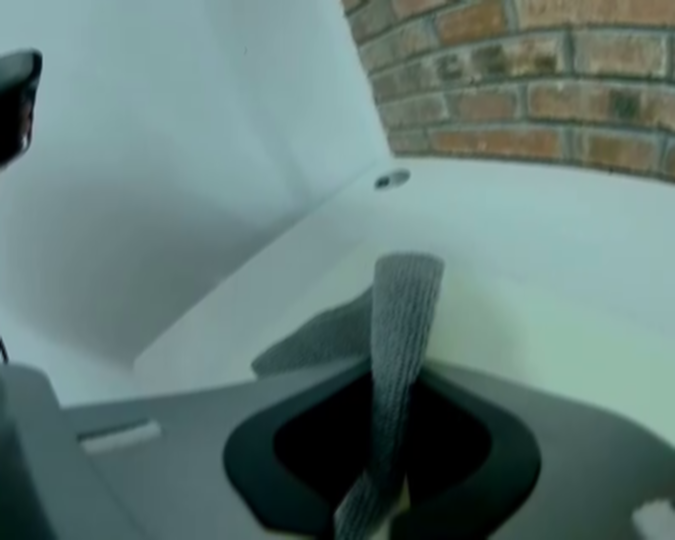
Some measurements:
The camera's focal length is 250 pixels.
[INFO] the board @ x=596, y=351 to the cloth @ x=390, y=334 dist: 0.161 m
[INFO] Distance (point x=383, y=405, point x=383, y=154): 0.526 m
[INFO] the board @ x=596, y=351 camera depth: 0.116 m
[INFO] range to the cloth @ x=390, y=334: 0.089 m
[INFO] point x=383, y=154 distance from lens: 0.511 m
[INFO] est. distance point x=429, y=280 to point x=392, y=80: 0.450 m
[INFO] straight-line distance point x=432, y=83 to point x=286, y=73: 0.248 m
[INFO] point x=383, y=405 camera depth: 0.089 m
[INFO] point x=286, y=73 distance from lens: 0.360 m
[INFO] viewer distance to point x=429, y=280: 0.090 m
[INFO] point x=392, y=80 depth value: 0.374 m
